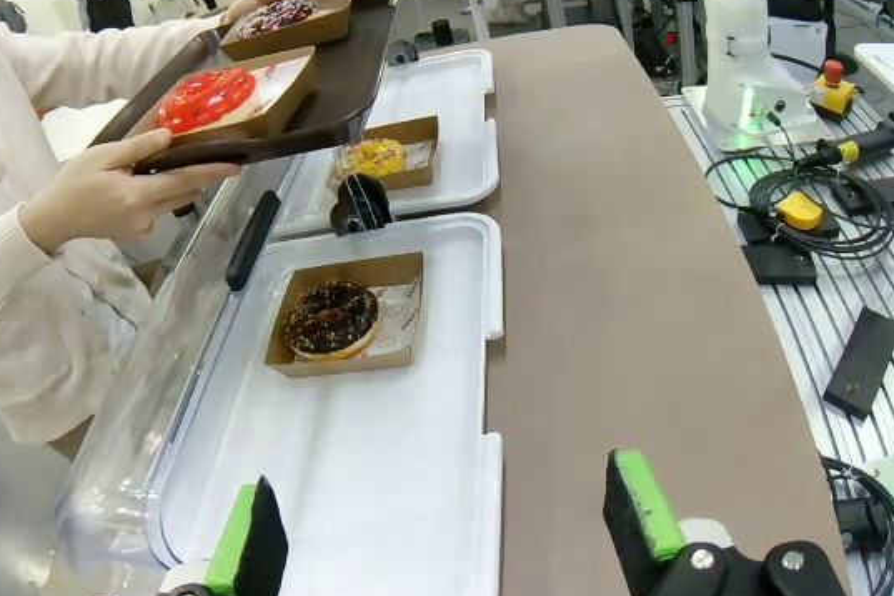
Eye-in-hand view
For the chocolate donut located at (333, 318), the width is 4 in.
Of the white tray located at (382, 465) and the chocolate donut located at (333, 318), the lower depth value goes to the white tray.
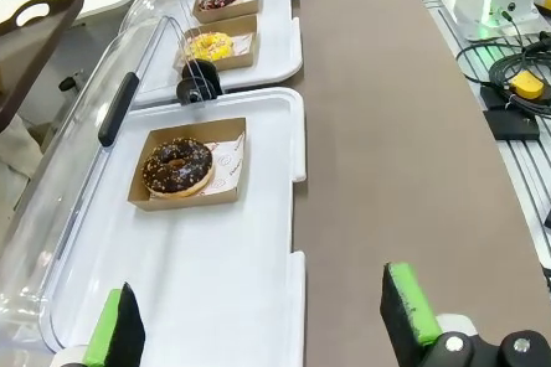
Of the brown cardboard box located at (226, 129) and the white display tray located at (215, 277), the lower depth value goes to the white display tray.
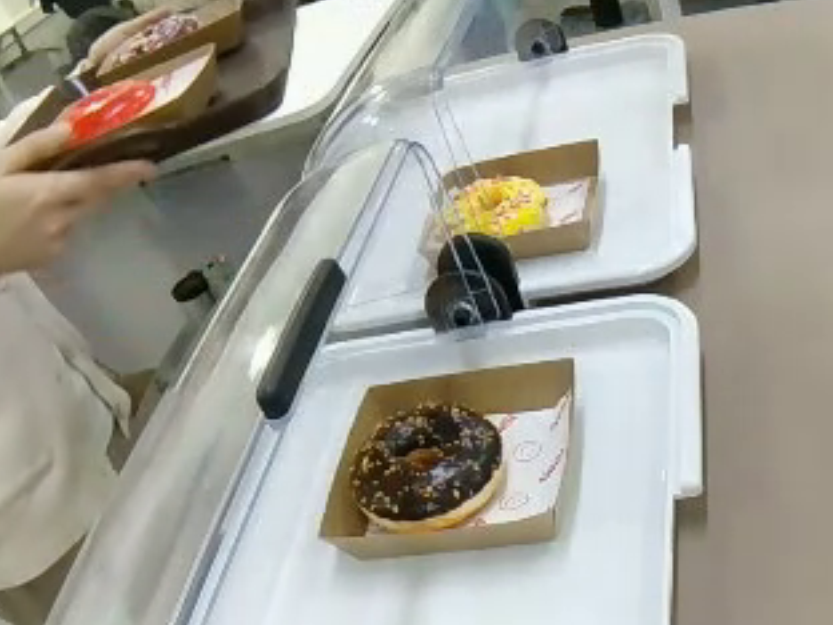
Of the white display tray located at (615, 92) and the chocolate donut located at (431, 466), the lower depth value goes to the chocolate donut.
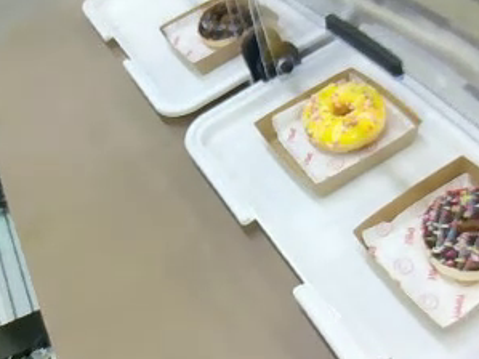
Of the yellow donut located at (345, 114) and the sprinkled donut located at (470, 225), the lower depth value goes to the sprinkled donut.
